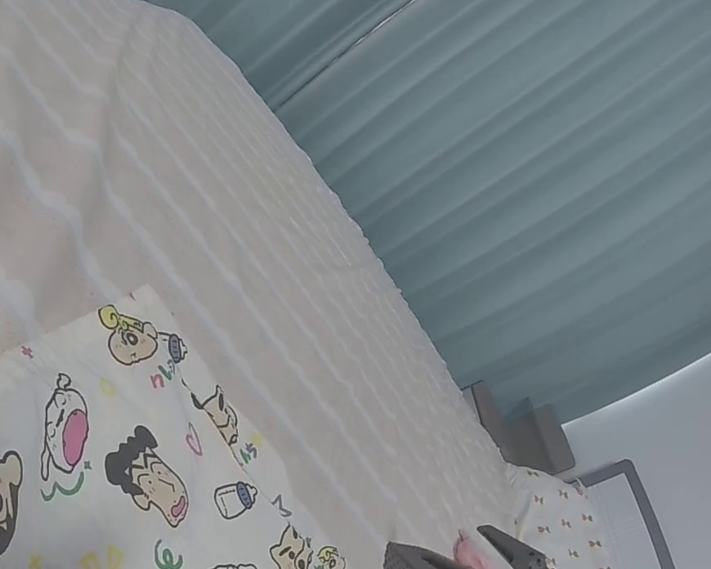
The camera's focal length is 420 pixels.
Checking: how far is the spot at <512, 321> from my camera right now?
A) 2.74 metres B) 4.74 metres C) 0.92 metres D) 1.58 metres
D) 1.58 metres
Checking: how far is the spot at <275, 452> from my camera right now?
A) 0.48 metres B) 0.31 metres C) 0.20 metres
B) 0.31 metres
Checking: how far is the spot at <529, 475> from my camera right now?
A) 2.86 metres B) 0.61 metres C) 6.22 metres D) 1.32 metres
D) 1.32 metres
Checking: how far is the spot at <368, 180> from my camera right now?
A) 1.36 metres B) 0.75 metres C) 0.42 metres D) 0.23 metres
A) 1.36 metres
